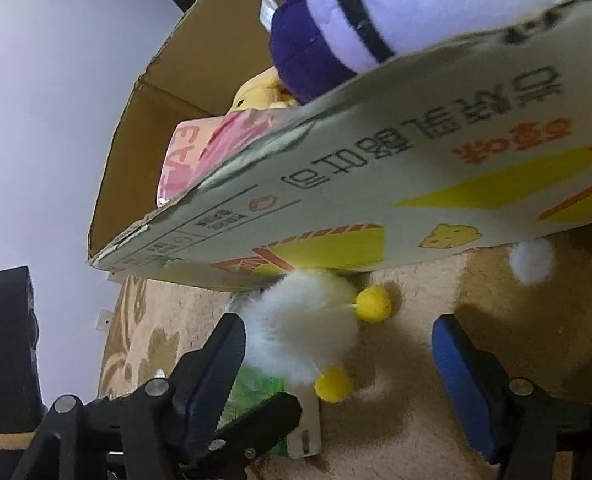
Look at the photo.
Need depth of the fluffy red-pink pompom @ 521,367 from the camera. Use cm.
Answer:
can't see any fluffy red-pink pompom
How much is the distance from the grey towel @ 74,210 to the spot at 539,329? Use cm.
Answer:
no grey towel visible
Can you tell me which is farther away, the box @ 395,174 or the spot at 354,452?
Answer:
spot at 354,452
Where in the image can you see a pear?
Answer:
not in view
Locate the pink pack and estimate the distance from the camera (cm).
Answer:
206,147, 11.7 cm
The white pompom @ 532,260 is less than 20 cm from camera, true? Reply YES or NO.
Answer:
YES
